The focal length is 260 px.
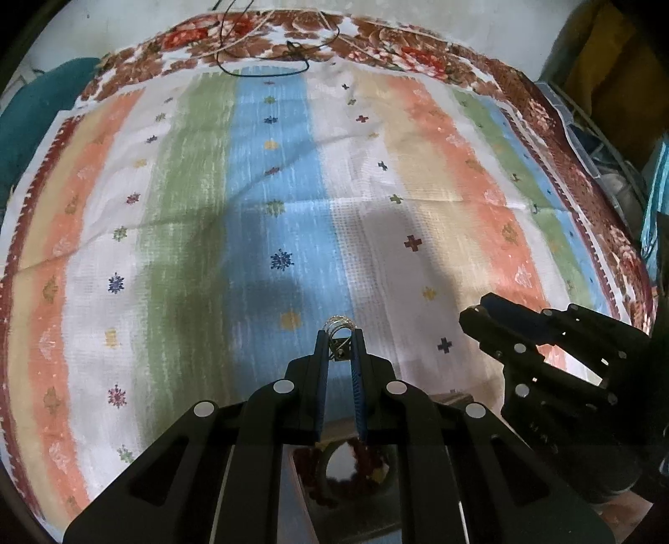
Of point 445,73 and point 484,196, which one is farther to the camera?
point 445,73

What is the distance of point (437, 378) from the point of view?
0.224 metres

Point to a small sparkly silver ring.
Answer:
[340, 325]

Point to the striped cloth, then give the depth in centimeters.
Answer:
[188, 201], 24.5 centimeters

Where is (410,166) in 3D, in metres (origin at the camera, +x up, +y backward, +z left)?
(0.151, -0.324, -0.099)

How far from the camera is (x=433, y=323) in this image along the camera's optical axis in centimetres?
24.4

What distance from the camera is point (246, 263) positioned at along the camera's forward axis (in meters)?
0.234

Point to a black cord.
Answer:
(297, 50)

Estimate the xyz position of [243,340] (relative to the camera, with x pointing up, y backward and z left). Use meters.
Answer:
(-0.055, -0.206, 0.082)

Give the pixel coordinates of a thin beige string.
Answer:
(246,36)

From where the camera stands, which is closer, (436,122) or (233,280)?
(233,280)

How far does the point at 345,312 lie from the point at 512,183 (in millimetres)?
421

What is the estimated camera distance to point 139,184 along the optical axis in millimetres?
238

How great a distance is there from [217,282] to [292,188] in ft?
0.431

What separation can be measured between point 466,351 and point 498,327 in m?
0.136

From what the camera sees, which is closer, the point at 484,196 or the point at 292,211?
the point at 292,211

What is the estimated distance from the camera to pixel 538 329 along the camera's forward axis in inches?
4.61

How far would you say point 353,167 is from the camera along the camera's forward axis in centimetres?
29.9

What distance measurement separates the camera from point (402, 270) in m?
0.260

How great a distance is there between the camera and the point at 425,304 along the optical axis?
0.250 metres

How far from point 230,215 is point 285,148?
0.121 m
